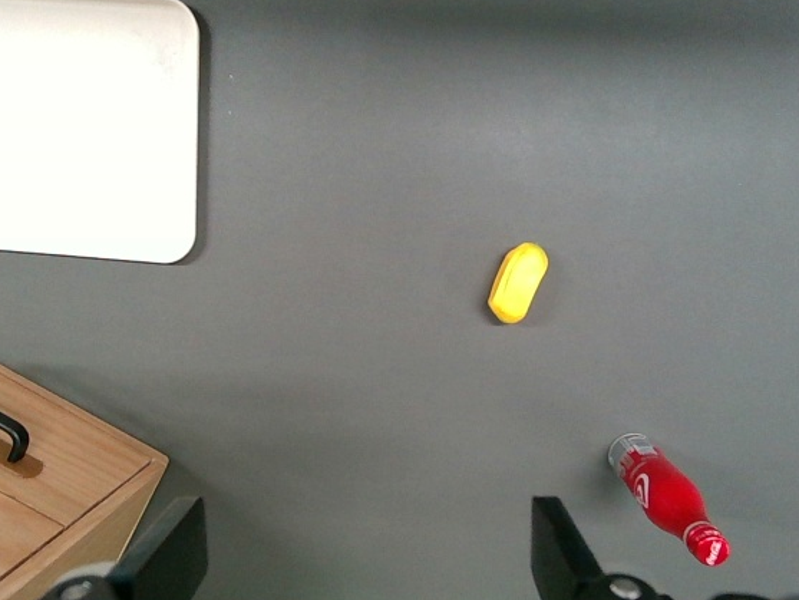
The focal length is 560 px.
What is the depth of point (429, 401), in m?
0.609
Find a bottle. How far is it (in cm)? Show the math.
Location: (669, 497)
Edge pixels: (651, 519), (689, 481)
Size in the image = √((689 − 651)² + (519 − 481)²) = 54 px
Physical size ≈ 4.9 cm
Distance = focal length × physical size ÷ size in the image = 560 × 4.9 ÷ 54 = 50.8 cm
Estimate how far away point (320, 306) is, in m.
0.597
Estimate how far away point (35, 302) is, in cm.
60.9
